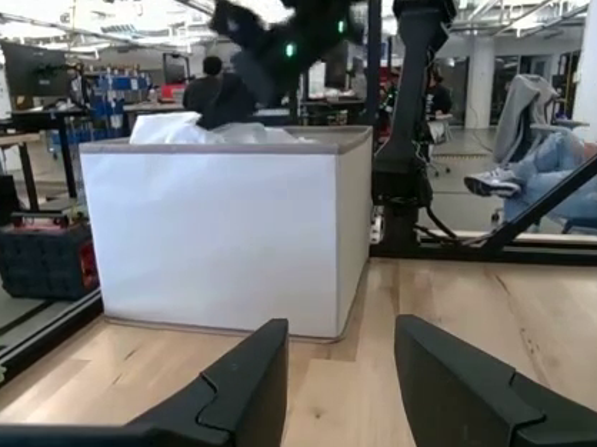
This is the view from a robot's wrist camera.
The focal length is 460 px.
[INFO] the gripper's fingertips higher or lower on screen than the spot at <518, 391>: higher
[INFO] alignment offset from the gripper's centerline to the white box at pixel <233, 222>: 82 millimetres left / 76 millimetres down
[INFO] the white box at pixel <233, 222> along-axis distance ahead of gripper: 367 millimetres
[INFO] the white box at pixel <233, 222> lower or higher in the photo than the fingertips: higher
